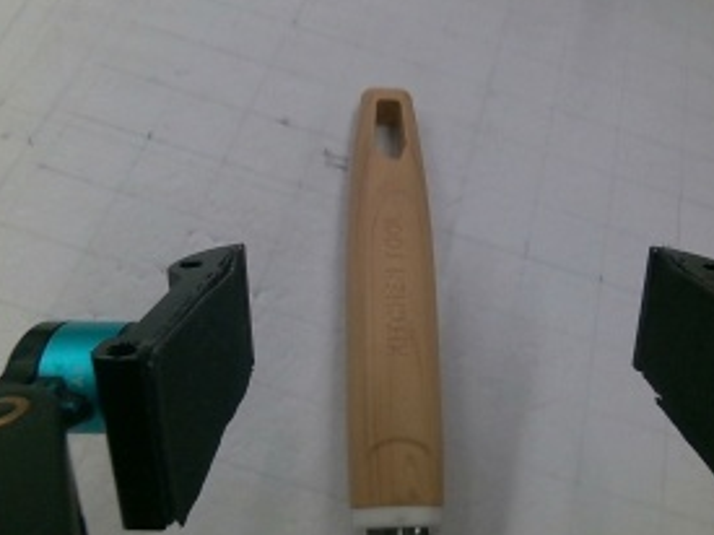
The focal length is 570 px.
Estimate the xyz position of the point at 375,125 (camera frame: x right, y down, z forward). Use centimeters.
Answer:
(0.6, -4.3, 16.9)

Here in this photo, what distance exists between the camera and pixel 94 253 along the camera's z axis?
15.7 centimetres

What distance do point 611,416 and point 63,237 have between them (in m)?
0.16

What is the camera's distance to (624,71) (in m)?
0.20

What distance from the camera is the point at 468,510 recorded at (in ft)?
0.46

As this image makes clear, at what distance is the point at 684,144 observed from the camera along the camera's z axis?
0.620 ft

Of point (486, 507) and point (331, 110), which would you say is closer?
point (486, 507)

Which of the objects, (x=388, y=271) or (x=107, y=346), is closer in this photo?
(x=107, y=346)

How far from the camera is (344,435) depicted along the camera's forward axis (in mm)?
144

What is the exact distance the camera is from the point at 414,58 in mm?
193

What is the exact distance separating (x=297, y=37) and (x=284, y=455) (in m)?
0.13

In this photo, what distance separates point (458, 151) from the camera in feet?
0.59

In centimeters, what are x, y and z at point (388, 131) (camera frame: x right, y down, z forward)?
(1.0, -4.2, 17.2)

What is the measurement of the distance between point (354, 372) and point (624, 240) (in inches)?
3.89

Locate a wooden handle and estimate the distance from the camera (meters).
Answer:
(395, 318), 0.137 meters

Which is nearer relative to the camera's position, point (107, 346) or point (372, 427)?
point (107, 346)

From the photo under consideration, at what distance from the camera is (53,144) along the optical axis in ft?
0.55
